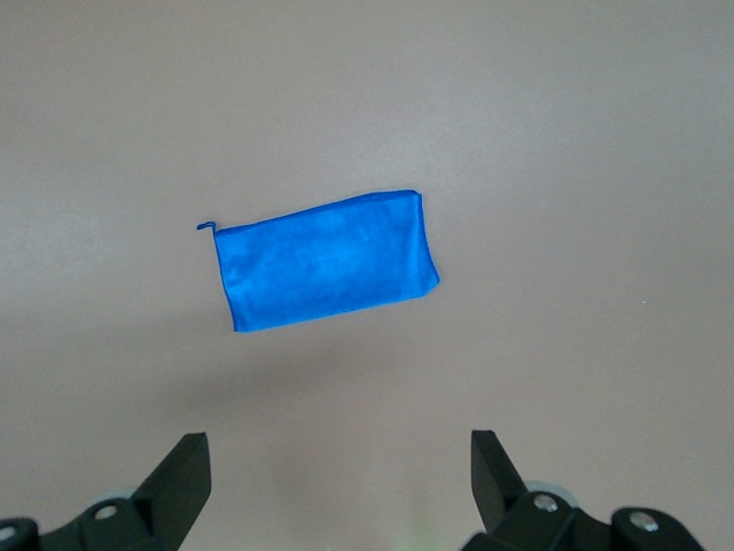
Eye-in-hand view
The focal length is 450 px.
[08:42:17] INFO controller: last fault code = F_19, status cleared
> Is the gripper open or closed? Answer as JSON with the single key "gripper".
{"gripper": "open"}
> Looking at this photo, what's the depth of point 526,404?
About 64.4 centimeters.
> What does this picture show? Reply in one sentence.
A bright blue, roughly rectangular piece of folded fabric with a small loop at one corner lies on a plain greyish surface, with two black gripper fingers at the bottom of the view.
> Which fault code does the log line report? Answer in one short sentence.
The log line reports fault code F_19.
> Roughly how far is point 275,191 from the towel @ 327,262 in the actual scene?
My estimate is 11.9 centimeters.
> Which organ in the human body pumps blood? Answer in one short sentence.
The heart pumps blood around the body.
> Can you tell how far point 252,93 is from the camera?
It's about 58.3 centimeters away.
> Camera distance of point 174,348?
It's 62.9 centimeters away.
